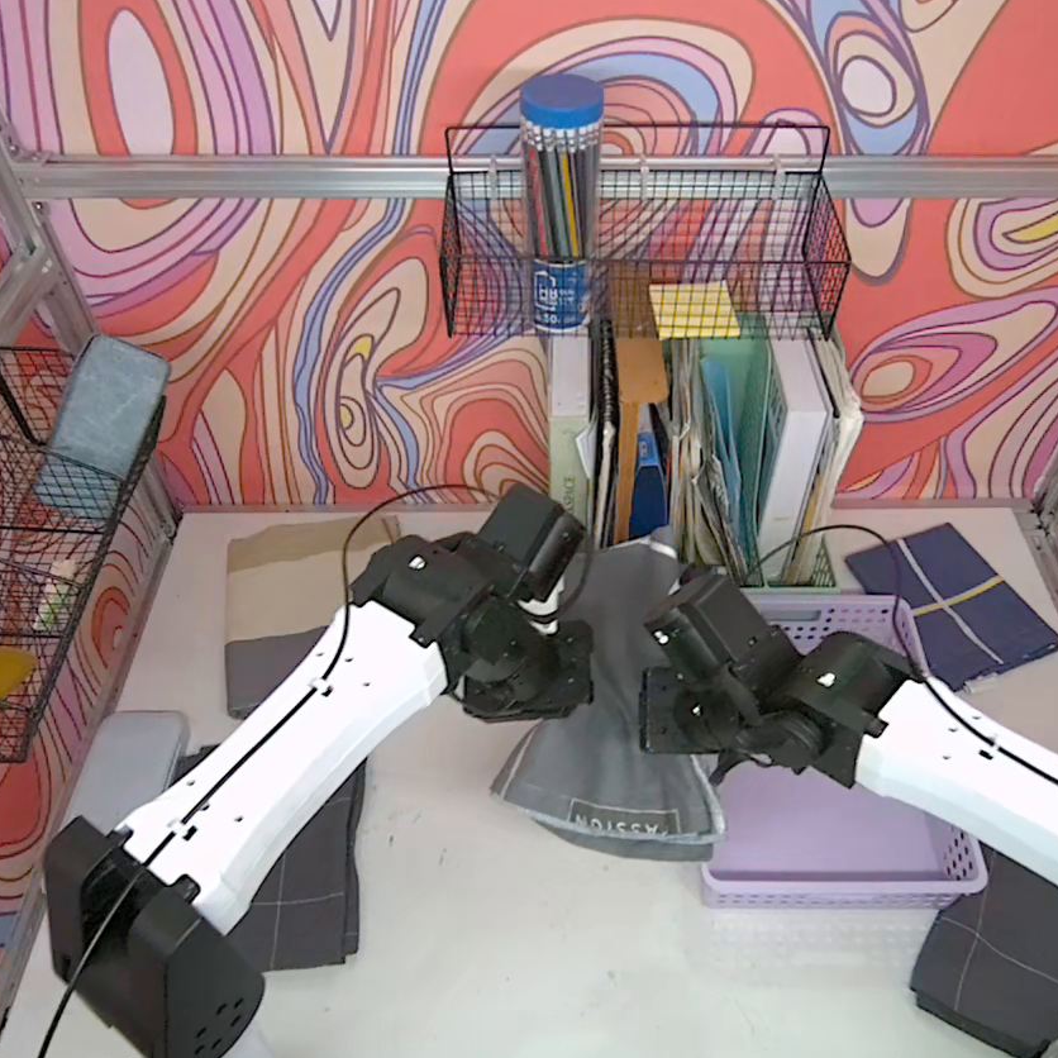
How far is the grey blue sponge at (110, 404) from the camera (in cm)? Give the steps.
Edge pixels: (90, 465), (131, 343)
Physical size ≈ 11.5 cm
Size in pixels = sqrt((131 - 90)^2 + (465 - 343)^2) = 129 px
Focal length ≈ 930 px
Depth = focal length * physical size / size in pixels = 930 * 11.5 / 129 = 82.9 cm
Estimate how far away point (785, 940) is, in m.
0.875
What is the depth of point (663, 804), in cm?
78.3
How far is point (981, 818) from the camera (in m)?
0.497
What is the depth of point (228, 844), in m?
0.445
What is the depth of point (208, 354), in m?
1.088
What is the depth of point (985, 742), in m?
0.503
